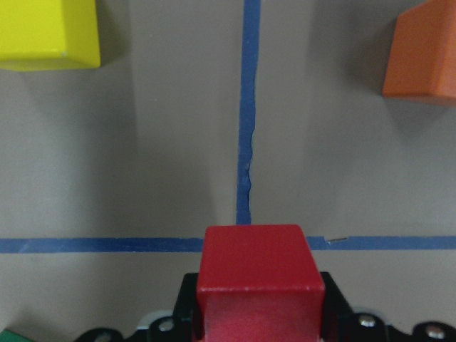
Robot, how far are your fingertips from the red block?

Approximately 3.3 centimetres

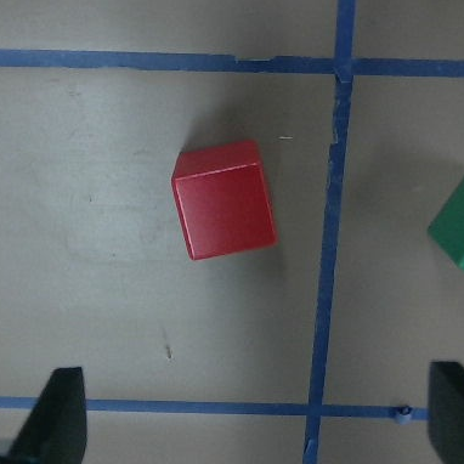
Robot, how far are your fingertips from the red block?

Approximately 14.3 centimetres

